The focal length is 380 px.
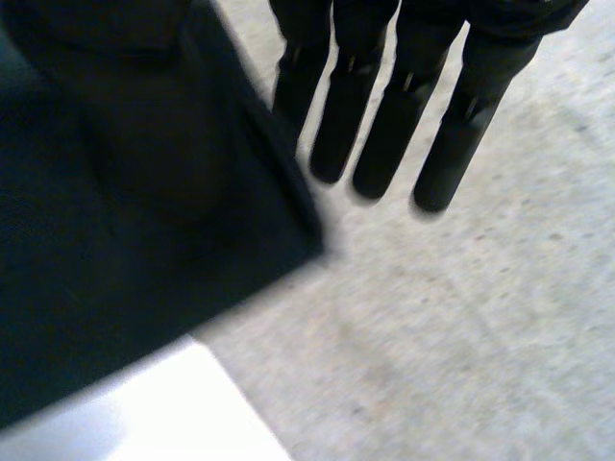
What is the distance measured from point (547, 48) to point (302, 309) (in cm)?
48.0

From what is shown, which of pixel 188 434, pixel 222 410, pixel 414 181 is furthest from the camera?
pixel 414 181

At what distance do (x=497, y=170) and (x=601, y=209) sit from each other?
140 millimetres

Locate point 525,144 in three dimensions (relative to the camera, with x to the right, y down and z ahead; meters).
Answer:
(0.292, -0.110, 0.496)

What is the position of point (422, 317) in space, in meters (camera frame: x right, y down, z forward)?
(0.152, 0.116, 0.488)

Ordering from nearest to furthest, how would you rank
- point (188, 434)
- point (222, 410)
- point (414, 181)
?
point (188, 434)
point (222, 410)
point (414, 181)

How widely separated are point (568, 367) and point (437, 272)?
20.0 cm

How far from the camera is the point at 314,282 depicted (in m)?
0.499

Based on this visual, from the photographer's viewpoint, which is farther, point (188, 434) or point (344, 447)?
point (344, 447)

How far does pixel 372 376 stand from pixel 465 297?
0.519ft

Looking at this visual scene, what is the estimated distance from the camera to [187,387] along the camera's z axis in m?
0.390

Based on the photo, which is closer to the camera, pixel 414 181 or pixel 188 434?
pixel 188 434

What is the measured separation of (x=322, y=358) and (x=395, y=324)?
0.343ft

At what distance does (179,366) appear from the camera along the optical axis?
0.404m

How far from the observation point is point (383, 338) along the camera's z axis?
0.488 meters

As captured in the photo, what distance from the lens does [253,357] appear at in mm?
496

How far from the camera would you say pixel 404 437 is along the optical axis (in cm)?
47.8

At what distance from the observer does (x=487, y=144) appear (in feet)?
1.638

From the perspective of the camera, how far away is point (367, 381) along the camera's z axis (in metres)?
0.486

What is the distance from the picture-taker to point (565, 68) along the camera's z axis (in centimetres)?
50.0

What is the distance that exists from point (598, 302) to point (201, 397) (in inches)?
19.54

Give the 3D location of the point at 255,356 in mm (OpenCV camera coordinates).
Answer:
(-64, 170, 496)
